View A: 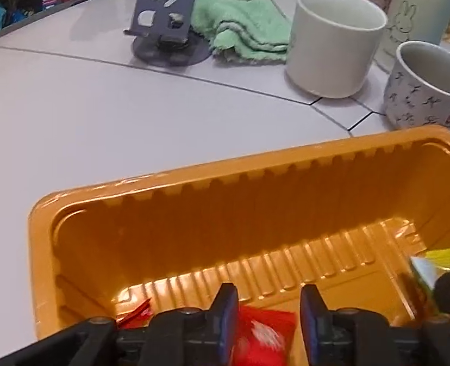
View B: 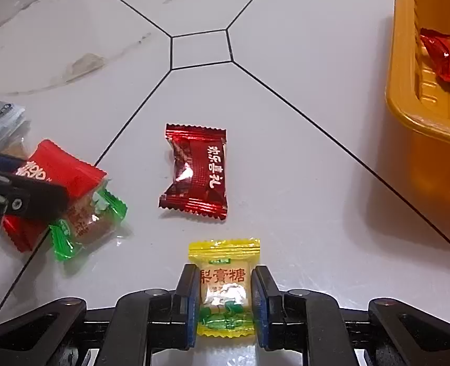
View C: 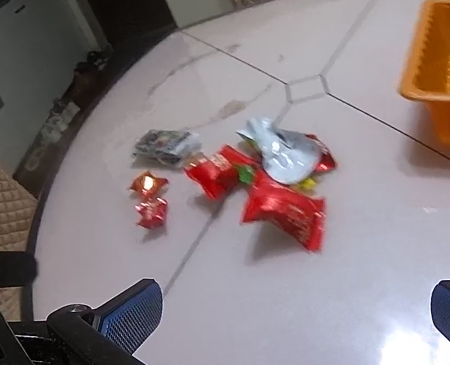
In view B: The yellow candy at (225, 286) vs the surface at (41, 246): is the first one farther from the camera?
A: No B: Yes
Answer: A
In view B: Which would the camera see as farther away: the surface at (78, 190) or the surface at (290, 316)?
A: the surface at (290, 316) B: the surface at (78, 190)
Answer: B
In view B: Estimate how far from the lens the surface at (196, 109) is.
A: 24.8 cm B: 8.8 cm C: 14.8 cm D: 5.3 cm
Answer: A
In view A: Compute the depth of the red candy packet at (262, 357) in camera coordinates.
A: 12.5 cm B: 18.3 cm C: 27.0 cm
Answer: B
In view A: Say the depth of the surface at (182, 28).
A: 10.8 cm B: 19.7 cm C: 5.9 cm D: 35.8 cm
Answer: D
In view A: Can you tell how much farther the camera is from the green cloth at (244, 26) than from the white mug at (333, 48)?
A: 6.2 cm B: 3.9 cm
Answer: A
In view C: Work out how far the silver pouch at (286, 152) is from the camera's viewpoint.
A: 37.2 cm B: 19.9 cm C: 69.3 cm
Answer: A
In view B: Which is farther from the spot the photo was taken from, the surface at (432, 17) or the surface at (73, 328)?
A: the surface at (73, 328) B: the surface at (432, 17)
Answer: B
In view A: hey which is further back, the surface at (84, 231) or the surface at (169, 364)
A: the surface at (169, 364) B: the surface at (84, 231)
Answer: B
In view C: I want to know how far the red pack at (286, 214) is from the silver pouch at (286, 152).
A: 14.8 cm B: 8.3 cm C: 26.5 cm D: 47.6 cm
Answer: B
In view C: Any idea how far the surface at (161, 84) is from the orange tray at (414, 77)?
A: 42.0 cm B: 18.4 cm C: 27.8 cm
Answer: A
